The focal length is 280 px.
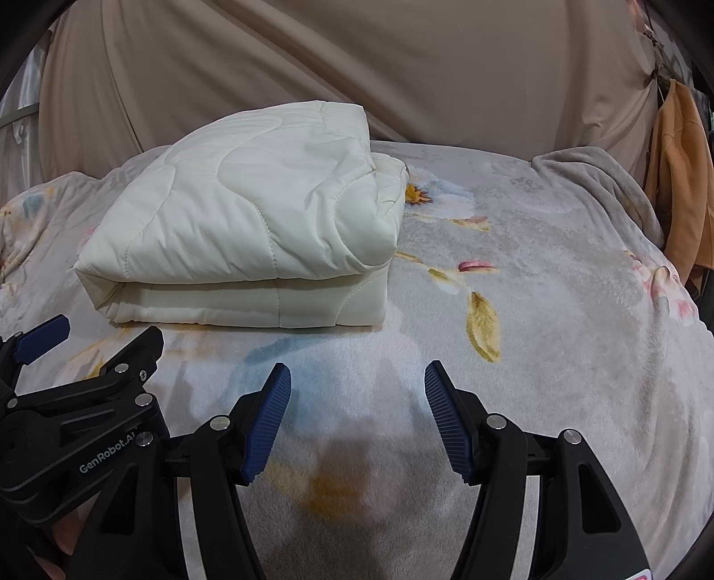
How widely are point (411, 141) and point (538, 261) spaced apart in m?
0.380

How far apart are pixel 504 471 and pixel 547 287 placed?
22.6 cm

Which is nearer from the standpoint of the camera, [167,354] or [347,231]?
[347,231]

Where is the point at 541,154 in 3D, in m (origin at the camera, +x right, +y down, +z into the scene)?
(0.423, -0.341, 0.471)

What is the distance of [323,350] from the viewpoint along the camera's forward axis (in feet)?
0.531

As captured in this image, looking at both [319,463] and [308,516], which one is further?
[319,463]

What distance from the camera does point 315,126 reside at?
172mm

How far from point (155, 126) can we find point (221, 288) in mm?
598

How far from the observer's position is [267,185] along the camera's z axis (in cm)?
12.6

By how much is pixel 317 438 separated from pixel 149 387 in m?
0.112

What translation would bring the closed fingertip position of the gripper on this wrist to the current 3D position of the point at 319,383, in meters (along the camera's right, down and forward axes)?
(-0.023, 0.009, 0.016)

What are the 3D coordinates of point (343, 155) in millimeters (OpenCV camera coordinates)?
(-9, -83, 142)

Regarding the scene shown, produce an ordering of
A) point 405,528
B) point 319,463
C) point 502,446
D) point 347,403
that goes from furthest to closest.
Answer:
1. point 347,403
2. point 319,463
3. point 405,528
4. point 502,446

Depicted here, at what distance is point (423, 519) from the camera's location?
9.0 centimetres

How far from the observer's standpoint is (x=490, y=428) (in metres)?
0.070

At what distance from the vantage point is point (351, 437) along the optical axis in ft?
0.401

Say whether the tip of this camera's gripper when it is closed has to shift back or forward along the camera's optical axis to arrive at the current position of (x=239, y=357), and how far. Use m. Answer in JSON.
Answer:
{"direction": "forward", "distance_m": 0.025}

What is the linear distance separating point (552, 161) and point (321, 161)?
577mm

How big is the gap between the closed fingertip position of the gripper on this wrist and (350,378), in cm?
2.1

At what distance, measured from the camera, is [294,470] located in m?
0.108

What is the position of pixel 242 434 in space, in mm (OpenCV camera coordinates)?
(-36, 41, 72)

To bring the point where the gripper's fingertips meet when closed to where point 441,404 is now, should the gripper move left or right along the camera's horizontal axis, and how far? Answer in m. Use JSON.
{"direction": "right", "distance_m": 0.030}

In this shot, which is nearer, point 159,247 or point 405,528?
point 405,528

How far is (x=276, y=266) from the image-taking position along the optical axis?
12.1 centimetres

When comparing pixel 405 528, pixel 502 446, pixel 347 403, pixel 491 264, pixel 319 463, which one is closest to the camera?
pixel 502 446

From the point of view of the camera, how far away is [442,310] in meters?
0.190

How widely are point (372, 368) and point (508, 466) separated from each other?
0.104 metres
